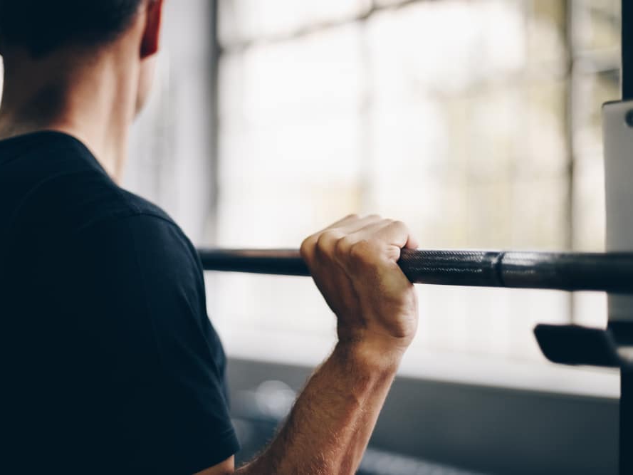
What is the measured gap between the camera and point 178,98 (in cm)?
434

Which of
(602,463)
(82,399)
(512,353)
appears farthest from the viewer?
(512,353)

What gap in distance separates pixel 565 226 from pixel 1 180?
2.63 meters

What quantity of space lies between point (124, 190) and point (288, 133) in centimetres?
351

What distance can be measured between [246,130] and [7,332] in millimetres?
3840

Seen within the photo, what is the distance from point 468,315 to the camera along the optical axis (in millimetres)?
3230

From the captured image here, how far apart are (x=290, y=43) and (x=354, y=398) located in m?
3.72

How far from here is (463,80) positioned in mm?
3264

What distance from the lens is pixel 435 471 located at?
2.82 metres

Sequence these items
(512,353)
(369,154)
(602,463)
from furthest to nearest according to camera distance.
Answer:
(369,154), (512,353), (602,463)

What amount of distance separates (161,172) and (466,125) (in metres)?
2.00

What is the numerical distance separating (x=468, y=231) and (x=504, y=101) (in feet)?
2.12

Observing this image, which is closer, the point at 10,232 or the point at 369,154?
the point at 10,232

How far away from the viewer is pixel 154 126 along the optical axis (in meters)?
4.22

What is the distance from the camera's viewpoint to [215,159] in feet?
15.0

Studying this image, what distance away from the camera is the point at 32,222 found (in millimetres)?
640

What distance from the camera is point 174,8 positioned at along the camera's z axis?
14.1 feet

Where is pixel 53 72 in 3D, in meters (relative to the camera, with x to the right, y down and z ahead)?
(-0.33, -0.21, 0.83)

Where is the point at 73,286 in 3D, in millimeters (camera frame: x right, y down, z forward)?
(-227, 46, 617)

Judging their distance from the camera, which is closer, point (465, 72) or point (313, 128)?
point (465, 72)

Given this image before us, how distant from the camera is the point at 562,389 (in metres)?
2.69

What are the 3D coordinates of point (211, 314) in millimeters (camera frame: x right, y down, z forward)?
(-719, 525, 4502)

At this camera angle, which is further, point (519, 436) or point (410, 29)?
point (410, 29)
